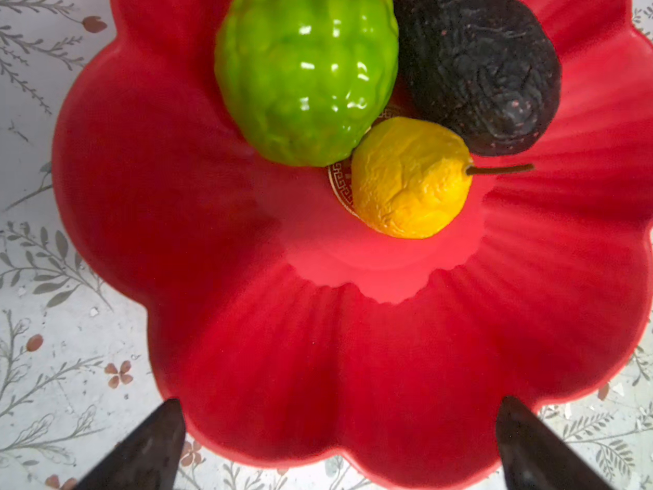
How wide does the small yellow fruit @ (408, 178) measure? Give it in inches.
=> 2.0 inches
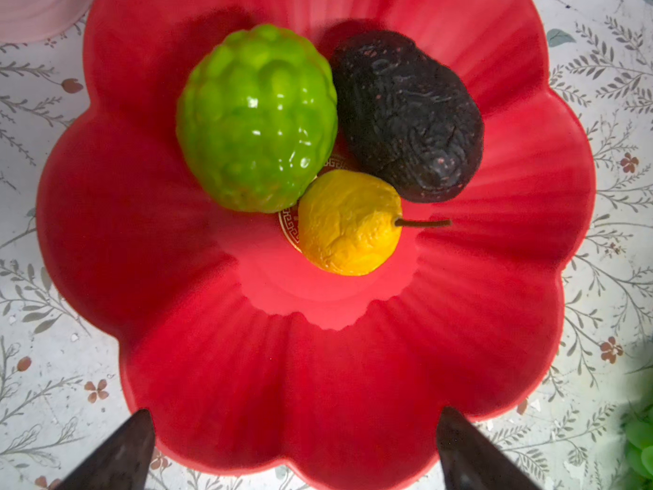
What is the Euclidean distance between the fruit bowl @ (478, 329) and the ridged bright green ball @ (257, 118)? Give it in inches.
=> 6.4 inches
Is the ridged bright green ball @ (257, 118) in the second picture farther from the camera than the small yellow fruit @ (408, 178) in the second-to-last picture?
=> Nope
